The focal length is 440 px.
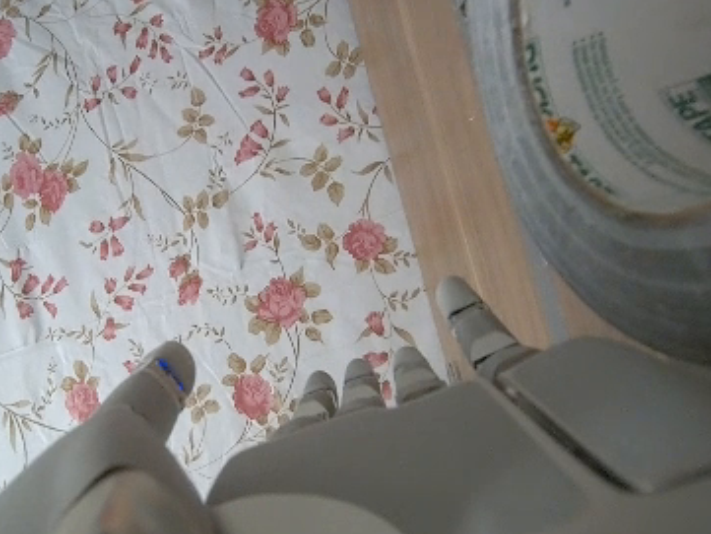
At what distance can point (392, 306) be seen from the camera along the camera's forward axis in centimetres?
48.3

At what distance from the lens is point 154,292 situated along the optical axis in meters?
0.475

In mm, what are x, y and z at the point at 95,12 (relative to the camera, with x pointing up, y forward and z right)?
(312, 549, -346)

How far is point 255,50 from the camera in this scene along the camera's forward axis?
0.539 meters

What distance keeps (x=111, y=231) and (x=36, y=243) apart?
4.02 inches

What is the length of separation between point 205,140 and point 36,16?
315mm

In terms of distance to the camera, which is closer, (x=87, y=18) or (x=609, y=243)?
(x=609, y=243)

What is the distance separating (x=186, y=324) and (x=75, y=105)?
30.8cm

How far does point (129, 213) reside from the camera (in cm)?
49.2

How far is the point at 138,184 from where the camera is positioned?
500 millimetres

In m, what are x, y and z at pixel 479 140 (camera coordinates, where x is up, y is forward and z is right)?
(0.067, 0.288, 0.069)

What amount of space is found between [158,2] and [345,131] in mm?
297

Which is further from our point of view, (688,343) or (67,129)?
(67,129)

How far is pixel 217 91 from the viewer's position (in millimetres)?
526

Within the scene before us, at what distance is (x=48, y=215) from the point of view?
0.488 m

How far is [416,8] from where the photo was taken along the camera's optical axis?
1.140 feet

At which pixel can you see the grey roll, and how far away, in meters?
(670, 131), 0.125 meters

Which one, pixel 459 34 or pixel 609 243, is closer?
pixel 609 243
